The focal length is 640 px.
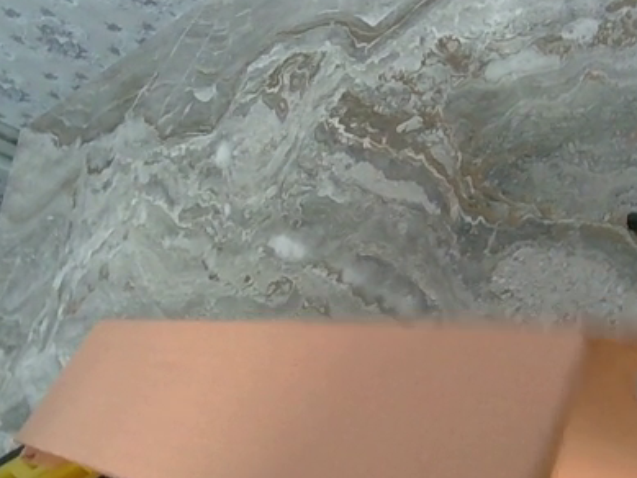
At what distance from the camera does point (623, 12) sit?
27.2 centimetres

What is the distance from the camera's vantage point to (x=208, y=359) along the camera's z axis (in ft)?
0.448

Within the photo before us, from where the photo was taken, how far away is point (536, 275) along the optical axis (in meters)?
0.255

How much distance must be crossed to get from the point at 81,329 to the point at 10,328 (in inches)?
5.09

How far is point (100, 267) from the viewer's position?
514mm

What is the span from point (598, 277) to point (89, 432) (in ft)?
0.610

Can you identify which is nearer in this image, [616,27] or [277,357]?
[277,357]

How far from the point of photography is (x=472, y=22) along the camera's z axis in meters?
0.332

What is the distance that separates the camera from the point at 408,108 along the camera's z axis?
342 millimetres

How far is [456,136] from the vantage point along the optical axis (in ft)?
1.024

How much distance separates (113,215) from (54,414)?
384mm

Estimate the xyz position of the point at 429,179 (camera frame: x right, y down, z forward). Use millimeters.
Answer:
(55, -29, 314)

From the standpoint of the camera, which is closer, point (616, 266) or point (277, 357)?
point (277, 357)

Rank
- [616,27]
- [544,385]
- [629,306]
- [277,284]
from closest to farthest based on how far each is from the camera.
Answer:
[544,385] → [629,306] → [616,27] → [277,284]

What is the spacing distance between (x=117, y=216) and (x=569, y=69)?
369mm

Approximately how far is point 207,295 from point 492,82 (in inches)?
8.39

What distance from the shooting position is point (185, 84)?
52.0cm

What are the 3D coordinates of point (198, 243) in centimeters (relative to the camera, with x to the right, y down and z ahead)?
(-7.8, 0.3, 43.3)

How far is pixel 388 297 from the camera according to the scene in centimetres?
30.6

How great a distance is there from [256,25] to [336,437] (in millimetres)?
426

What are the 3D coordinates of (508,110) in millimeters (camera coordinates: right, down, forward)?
(89, -60, 296)

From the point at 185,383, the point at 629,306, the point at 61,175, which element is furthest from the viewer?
the point at 61,175

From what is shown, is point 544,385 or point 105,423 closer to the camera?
point 544,385
